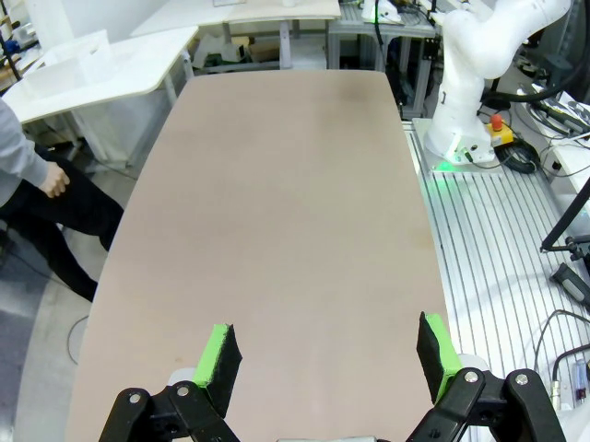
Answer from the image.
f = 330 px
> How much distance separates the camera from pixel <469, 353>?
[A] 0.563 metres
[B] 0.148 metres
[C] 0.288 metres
[A] 0.563 metres
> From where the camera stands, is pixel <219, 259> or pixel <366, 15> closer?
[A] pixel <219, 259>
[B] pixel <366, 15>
[A] pixel <219, 259>
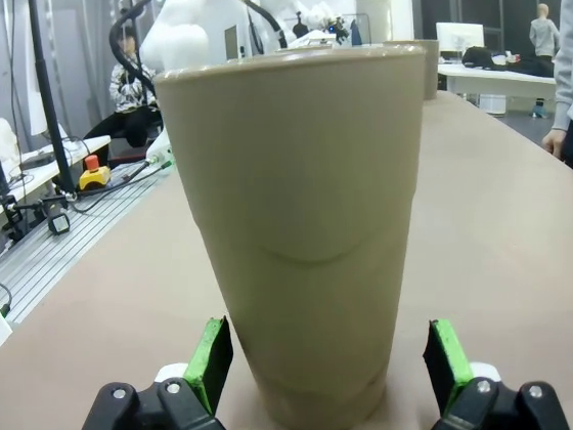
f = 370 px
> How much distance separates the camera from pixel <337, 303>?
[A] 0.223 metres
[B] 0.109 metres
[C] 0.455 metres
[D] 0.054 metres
[B] 0.109 metres
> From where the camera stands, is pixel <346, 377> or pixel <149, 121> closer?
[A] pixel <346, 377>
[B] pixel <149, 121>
[A] pixel <346, 377>
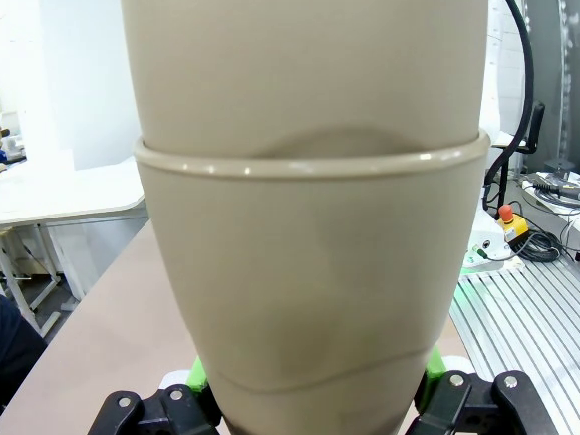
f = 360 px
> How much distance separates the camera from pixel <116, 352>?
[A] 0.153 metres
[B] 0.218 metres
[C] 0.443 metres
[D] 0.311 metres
[C] 0.443 metres
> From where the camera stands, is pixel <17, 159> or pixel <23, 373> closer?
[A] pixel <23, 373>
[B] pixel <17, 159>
[A] pixel <23, 373>
